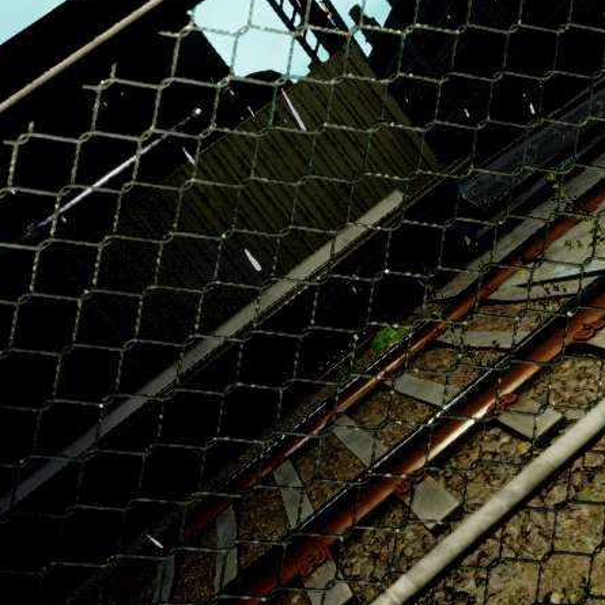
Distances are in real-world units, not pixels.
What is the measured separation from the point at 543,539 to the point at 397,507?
0.92 m

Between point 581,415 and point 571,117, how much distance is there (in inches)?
958

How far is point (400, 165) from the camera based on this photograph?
300 inches

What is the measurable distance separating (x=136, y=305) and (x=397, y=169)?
4835 mm

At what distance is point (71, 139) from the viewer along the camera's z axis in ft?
2.40

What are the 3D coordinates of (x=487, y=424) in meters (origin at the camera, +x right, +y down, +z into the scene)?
(1.22, 0.82, 2.95)

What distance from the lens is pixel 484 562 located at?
2097mm

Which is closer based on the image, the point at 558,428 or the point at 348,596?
the point at 348,596

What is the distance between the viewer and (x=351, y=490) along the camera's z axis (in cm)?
277

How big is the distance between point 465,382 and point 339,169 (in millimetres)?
4683

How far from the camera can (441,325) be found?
516 cm

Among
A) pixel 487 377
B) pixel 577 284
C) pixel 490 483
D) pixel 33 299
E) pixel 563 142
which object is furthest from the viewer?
pixel 563 142

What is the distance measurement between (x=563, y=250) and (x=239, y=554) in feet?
14.8

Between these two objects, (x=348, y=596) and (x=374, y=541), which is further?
(x=374, y=541)

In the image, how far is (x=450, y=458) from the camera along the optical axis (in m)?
2.89

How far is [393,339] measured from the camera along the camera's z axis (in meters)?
4.92

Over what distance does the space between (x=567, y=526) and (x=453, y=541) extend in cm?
169

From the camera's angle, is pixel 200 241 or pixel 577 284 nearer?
pixel 577 284

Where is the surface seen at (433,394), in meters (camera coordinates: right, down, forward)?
(1.13, 0.82, 3.85)

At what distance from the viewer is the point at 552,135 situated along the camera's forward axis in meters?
20.8

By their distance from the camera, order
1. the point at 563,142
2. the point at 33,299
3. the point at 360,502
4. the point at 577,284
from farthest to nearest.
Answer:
the point at 563,142
the point at 33,299
the point at 577,284
the point at 360,502

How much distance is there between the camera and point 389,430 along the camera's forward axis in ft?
12.8

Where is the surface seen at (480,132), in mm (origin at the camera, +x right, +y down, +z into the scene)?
(14040, -13395, 36638)
